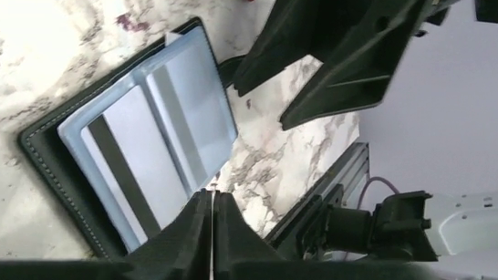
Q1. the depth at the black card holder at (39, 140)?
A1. Approx. 157mm.

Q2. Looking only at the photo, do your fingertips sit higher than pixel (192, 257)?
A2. Yes.

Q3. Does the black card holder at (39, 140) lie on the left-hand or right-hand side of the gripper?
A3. Left.

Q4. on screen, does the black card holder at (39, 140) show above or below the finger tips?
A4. Above.

